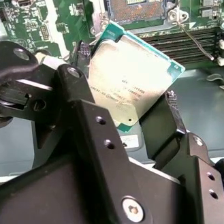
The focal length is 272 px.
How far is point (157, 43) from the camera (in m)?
0.298
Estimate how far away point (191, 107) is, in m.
0.279
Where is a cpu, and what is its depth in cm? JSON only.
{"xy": [133, 83], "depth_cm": 15.1}
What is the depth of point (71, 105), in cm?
9.8
